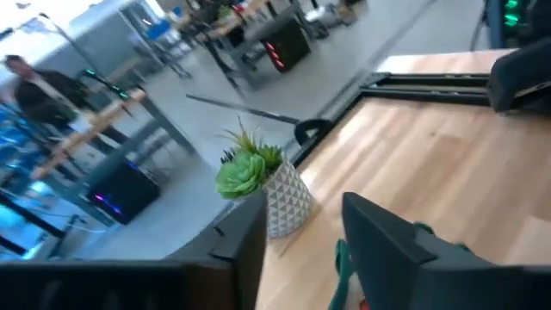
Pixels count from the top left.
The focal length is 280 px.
### How far into the scene is the point at (x=104, y=159), counting from the camera?
A. 9.1 ft
B. 4.6 ft
A.

### Estimate depth: the point at (x=146, y=196).
A. 4.3 ft
B. 0.9 ft
C. 9.3 ft
D. 2.0 ft
C.

### In the actual world, the point at (x=104, y=159) is how far from the point at (x=245, y=269)?
A. 22.9 ft
B. 10.5 ft
B.

